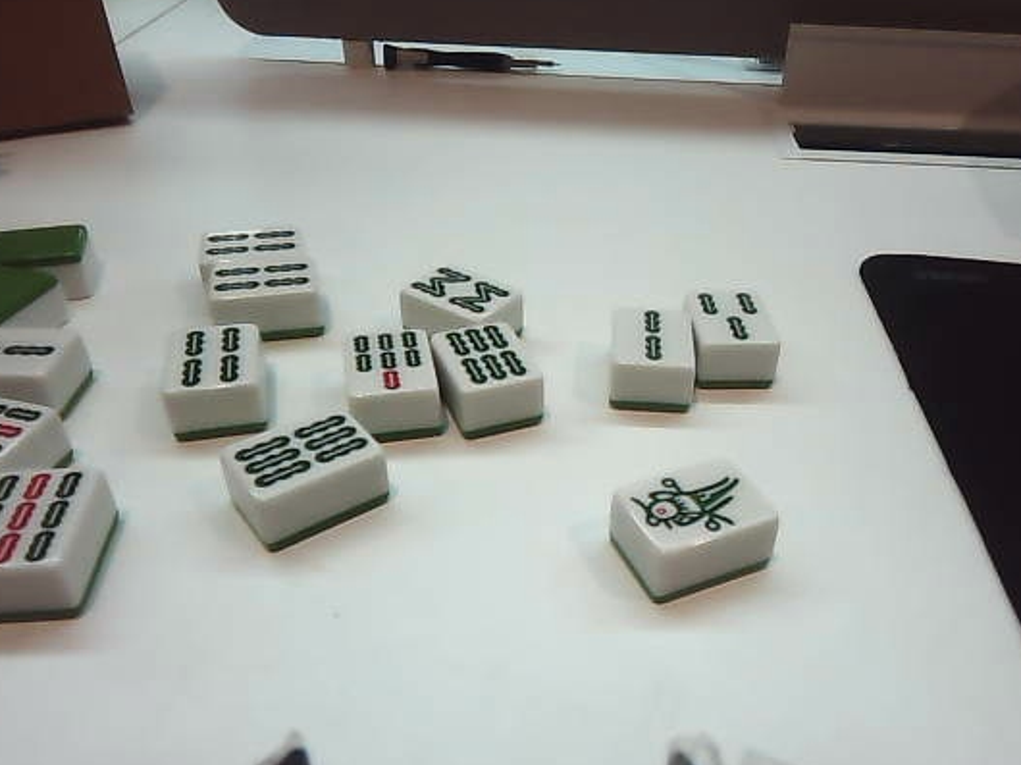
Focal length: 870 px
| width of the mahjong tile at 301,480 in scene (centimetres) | 4.7 |
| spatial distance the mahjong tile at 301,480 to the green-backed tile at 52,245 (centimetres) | 21.0 |
